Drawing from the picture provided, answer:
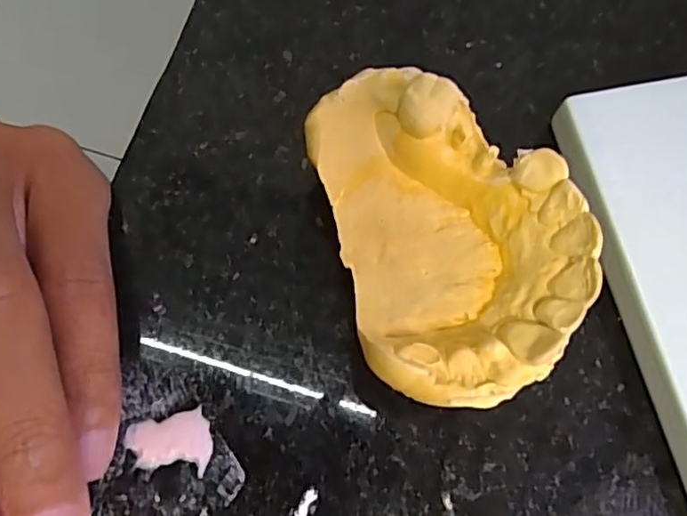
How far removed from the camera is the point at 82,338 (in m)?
0.125

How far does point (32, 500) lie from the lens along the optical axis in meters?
0.104

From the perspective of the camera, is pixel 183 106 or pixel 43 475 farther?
pixel 183 106

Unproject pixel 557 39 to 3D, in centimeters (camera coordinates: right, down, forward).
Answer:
(5.9, -6.0, 17.4)

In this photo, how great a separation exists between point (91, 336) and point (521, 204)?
92 millimetres

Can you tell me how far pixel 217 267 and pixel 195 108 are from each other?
4.4 cm

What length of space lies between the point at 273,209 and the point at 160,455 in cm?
6.2

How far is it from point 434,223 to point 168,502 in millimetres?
83

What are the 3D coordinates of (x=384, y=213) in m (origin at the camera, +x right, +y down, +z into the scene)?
(0.009, -0.010, 0.140)

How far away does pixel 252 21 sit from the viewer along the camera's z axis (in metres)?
0.172

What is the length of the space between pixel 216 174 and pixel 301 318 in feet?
0.140

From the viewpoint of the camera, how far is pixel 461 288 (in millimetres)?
131

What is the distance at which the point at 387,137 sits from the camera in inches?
5.31

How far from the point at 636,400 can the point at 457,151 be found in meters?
0.071

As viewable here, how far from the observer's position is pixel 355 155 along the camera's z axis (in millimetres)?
138

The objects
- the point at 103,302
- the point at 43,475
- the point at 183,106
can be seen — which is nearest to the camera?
the point at 43,475

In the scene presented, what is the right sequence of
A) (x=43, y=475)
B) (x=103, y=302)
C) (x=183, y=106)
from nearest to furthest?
(x=43, y=475) → (x=103, y=302) → (x=183, y=106)

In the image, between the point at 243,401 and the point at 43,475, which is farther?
the point at 243,401

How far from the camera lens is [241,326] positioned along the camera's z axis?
0.146 m

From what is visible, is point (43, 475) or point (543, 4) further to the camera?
point (543, 4)

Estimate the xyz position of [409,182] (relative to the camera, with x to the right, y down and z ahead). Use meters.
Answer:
(0.015, -0.017, 0.139)

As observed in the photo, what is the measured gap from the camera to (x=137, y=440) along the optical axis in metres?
0.136

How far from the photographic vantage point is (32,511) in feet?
0.343
